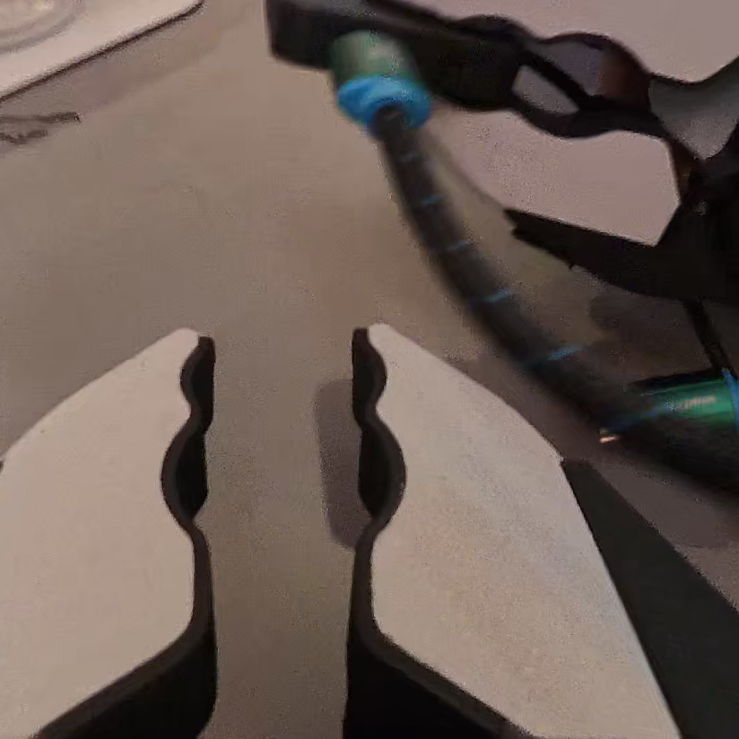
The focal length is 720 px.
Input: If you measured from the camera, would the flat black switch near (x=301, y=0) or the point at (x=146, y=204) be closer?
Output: The flat black switch near (x=301, y=0)
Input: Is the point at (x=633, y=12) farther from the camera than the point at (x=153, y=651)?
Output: Yes
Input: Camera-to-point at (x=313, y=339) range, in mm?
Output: 287 millimeters
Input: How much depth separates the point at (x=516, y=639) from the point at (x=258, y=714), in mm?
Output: 127 millimeters
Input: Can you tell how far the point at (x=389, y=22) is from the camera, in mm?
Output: 169 millimeters
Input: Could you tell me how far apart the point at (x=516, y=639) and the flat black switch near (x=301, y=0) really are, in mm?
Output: 147 millimeters
